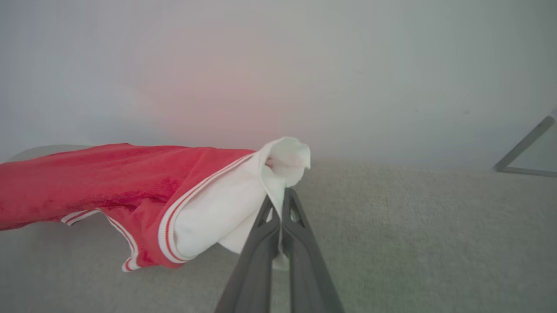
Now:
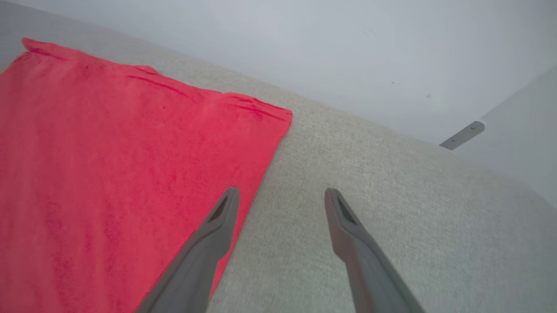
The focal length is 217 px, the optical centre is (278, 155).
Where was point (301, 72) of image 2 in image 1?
[295, 133]
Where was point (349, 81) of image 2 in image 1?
[346, 127]
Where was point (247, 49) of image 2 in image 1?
[237, 129]
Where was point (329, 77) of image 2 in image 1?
[324, 129]
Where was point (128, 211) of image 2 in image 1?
out of view
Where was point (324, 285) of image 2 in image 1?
out of view
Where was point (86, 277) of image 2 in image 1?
out of view
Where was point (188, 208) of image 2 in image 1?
out of view
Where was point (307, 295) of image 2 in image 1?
out of view
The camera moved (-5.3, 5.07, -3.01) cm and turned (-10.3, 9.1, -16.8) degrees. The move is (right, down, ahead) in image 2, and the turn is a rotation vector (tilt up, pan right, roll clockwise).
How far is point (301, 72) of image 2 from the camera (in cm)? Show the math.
In image 1: (295, 133)
Lens distortion: small
Corrected for the turn = (295, 133) rotated by (10.3, -9.1, 16.8) degrees = (273, 94)
Shift in x = 273 - 301 = -28 px
Pixels from centre = 273 - 278 = -5 px
Depth = (focal length * move right - pixels from centre * move ahead) / shift = (217 * (-5.3) - (-5) * (-3.01)) / (-28) = (-1150.1 - 15.05) / (-28) = -1165.15 / (-28) = 41.6 cm
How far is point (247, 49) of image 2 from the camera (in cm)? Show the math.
In image 1: (237, 129)
Lens distortion: small
Corrected for the turn = (237, 129) rotated by (10.3, -9.1, 16.8) degrees = (214, 69)
Shift in x = 214 - 247 = -33 px
Pixels from centre = 214 - 278 = -64 px
Depth = (focal length * move right - pixels from centre * move ahead) / shift = (217 * (-5.3) - (-64) * (-3.01)) / (-33) = (-1150.1 - 192.64) / (-33) = -1342.74 / (-33) = 40.7 cm
